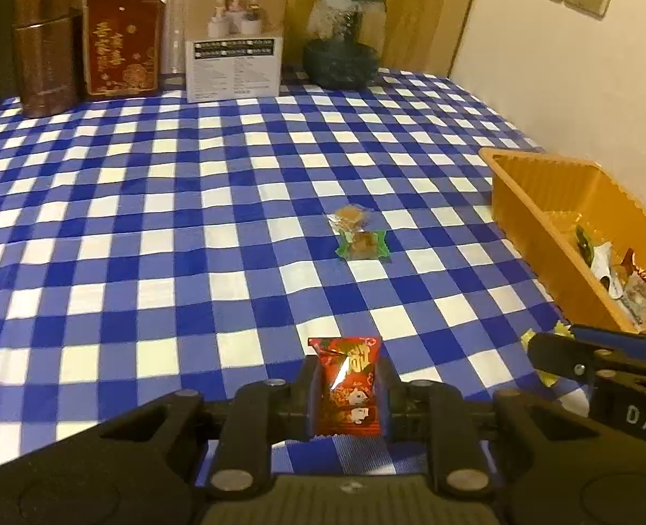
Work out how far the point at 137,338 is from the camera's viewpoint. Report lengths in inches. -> Roughly 9.7in.
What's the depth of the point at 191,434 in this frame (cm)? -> I'd estimate 8.0cm.
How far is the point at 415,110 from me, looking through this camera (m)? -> About 0.592m from the camera.
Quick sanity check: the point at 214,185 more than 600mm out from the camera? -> No
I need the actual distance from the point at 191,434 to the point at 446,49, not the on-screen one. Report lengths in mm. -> 853mm
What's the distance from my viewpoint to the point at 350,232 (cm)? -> It's 33.5cm away.
